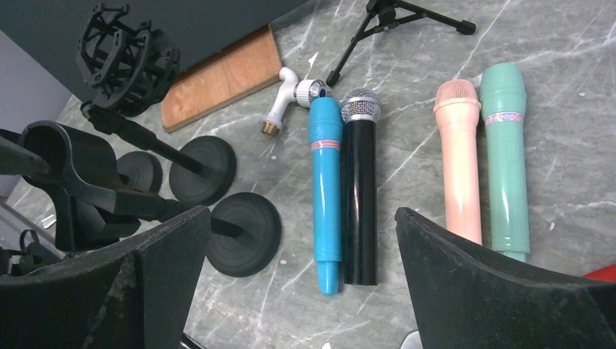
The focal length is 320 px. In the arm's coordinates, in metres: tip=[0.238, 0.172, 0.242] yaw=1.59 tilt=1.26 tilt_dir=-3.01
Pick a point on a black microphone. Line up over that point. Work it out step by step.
Black microphone: pixel (359, 196)
Spot straight below the gripper: (373, 258)
Gap right in the image ~ -0.009 m
Gap up in the image ~ 0.066 m
Image right, in the arm's axes = (cos(yaw), sin(yaw)) = (cos(1.59), sin(1.59)) = (-0.019, 1.000)
Image up, in the arm's axes = (-sin(yaw), cos(yaw)) = (-1.000, -0.019)
Move = gap right * image right + gap up * image up = -0.009 * (-0.019, 1.000) + 0.066 * (-1.000, -0.019) = (-0.066, -0.010) m
New position = tip + move = (0.238, 0.172) + (-0.066, -0.010) = (0.172, 0.162) m
Distance to move = sqrt((-0.066)**2 + (-0.010)**2) = 0.067 m
Already lined up (within 0.02 m)? 0.067 >= 0.02, so no
